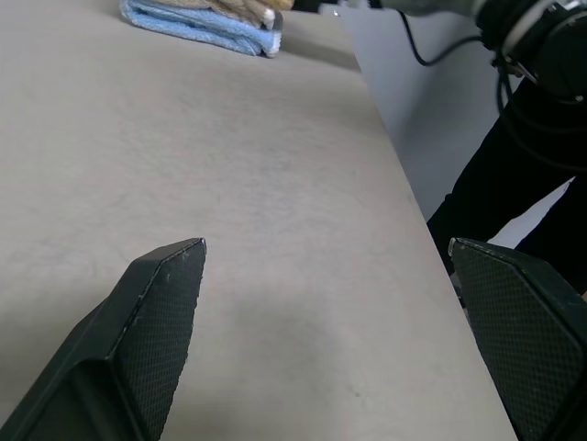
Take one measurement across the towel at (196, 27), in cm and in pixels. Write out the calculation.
Physical span ≈ 16.2 cm
Opposite edges: (130, 21), (281, 35)
Apparent span = √((281 - 130)² + (35 - 21)²) = 152 px
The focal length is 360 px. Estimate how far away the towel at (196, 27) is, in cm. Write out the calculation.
Distance from the camera = focal length × physical span / apparent span = 360 × 16.2 / 152 = 38.4 cm
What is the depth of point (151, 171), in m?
0.215
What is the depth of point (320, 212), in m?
0.228
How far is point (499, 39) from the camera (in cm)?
30.0
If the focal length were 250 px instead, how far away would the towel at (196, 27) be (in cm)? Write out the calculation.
Distance from the camera = focal length × physical span / apparent span = 250 × 16.2 / 152 = 26.6 cm
